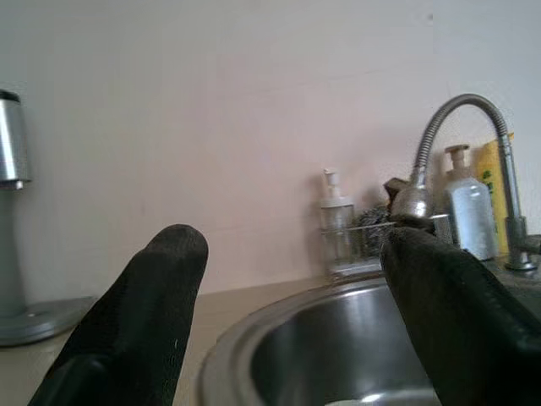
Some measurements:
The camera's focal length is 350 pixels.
Operator: Does the spot at (398, 277) appear closer to the camera than the spot at (509, 215) in this picture?
Robot: Yes
Operator: Between the spot at (398, 277) and the spot at (499, 117), how far is it? Tell me briefly.
Robot: The distance is about 51.3 cm.
Operator: How much farther than the spot at (243, 386) is the spot at (499, 117) from the camera? Tell me briefly.
Robot: Roughly 22.7 cm.
